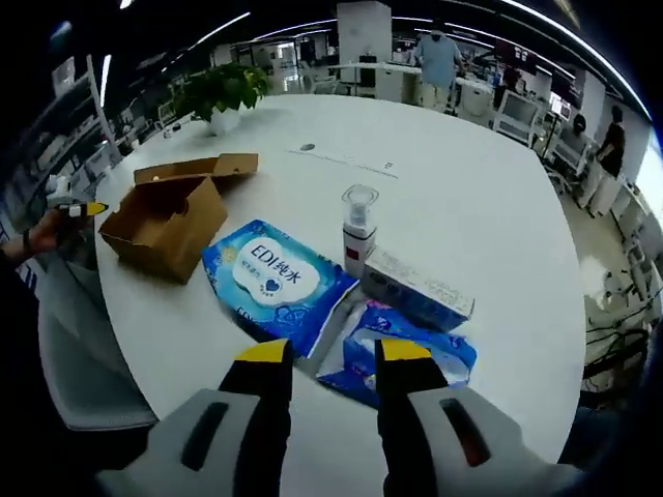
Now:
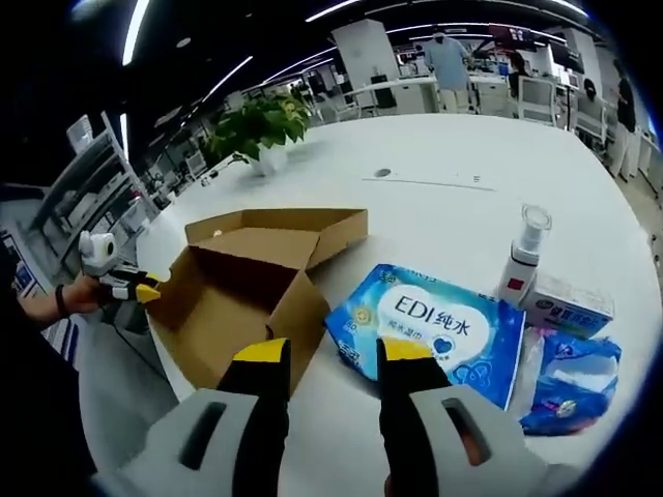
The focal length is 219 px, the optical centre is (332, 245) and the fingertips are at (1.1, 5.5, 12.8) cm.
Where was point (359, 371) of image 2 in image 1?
[215, 292]
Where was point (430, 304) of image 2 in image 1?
[277, 254]
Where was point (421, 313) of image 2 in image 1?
[267, 259]
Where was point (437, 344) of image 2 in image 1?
[268, 283]
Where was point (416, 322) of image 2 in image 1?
[261, 265]
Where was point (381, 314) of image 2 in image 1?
[240, 255]
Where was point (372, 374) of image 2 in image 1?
[224, 297]
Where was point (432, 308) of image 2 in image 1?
[277, 257]
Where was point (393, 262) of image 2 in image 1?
[265, 218]
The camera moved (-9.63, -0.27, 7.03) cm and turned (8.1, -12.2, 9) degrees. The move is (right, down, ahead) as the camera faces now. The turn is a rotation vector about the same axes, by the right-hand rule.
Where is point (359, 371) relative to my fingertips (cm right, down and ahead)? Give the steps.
In image 1: (215, 292)
Lens distortion: too large to triangulate
Estimated depth ≈ 16.5 cm
Right of the camera ≈ 2.4 cm
Down from the camera ≈ 10.9 cm
From the fingertips = (right, down, depth) - fingertips = (2.4, 10.9, 16.5) - (1.1, 5.5, 12.8) = (1.3, 5.4, 3.7) cm
Between the fingers? no
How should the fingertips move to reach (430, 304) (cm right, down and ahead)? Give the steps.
In image 1: (277, 254)
Lens distortion: too large to triangulate
Estimated depth ≈ 18.3 cm
Right of the camera ≈ 9.1 cm
Down from the camera ≈ 5.6 cm
From the fingertips = (right, down, depth) - fingertips = (9.1, 5.6, 18.3) - (1.1, 5.5, 12.8) = (8.0, 0.1, 5.5) cm
Between the fingers? no
